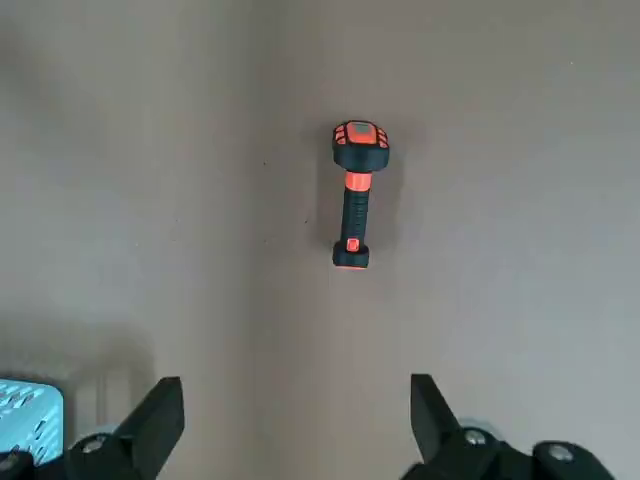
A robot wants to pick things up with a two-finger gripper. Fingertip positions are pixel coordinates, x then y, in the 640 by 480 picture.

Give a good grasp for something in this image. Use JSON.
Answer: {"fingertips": [[335, 192], [376, 192]]}

